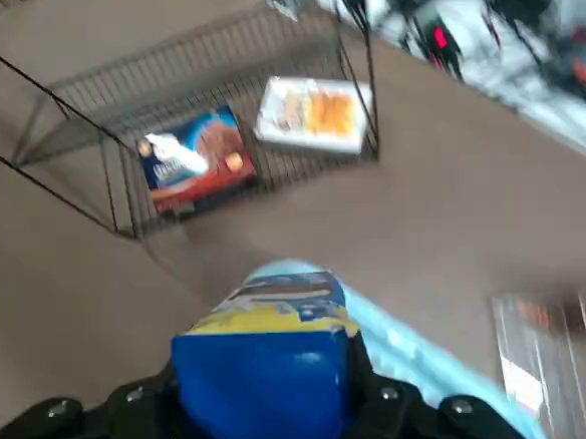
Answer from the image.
How far away from the viewer does pixel column 153, row 344 sit in centimetres? Just the number. Answer: 58.1
farther from camera: pixel column 572, row 286 than pixel column 88, row 325? Reply YES or NO. Answer: NO
In this image, which is closer: pixel column 485, row 247 or pixel column 367, row 331? Answer: pixel column 367, row 331
In this picture, how far from the camera is pixel column 14, row 386 in centimetres? Just the number. Answer: 60.3
distance camera pixel column 223, row 358
Use centimetres. Just the number. Answer: 11.3
Work out how far pixel column 14, row 386 is from pixel column 485, row 247. Use centimetres. Just the number. Answer: 73.4
